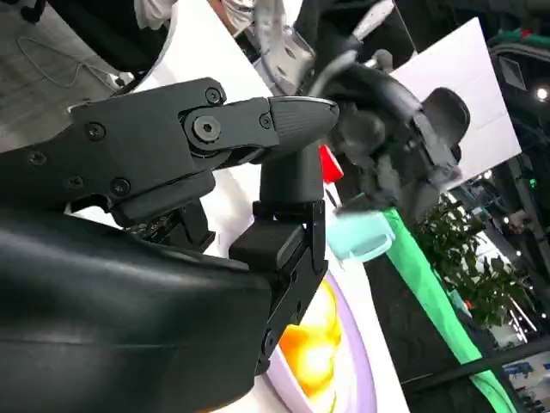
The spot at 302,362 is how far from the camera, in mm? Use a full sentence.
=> In this image, the depth of the spot at 302,362 is roughly 250 mm.
